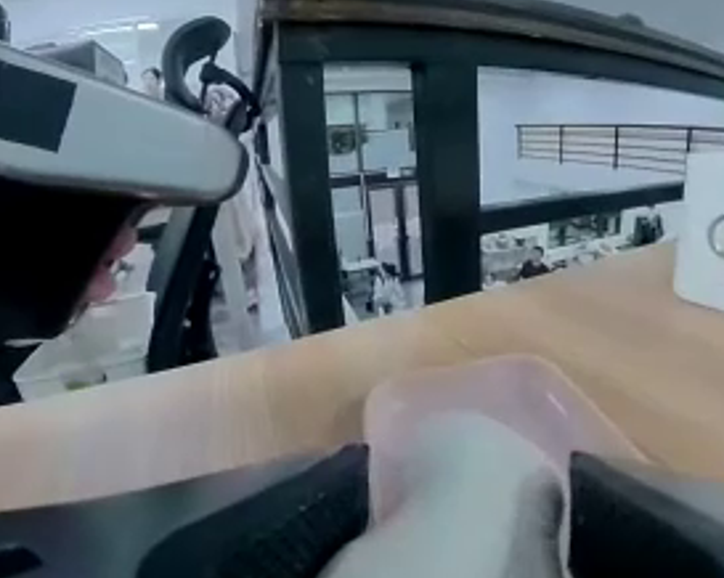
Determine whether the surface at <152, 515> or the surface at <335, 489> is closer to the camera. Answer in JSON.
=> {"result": "surface at <152, 515>"}
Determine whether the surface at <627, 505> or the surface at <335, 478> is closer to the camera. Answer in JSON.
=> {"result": "surface at <627, 505>"}
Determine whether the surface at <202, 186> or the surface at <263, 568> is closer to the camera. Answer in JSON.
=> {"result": "surface at <263, 568>"}
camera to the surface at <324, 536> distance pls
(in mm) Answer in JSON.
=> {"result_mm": 81}
